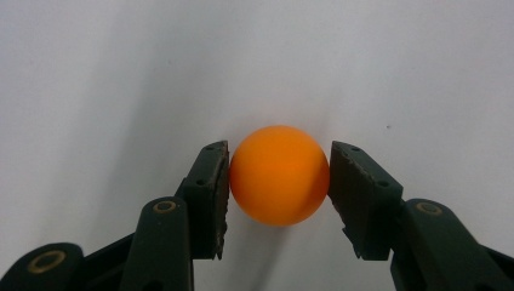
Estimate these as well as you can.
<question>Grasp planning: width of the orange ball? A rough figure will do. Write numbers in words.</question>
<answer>thirty-three millimetres</answer>
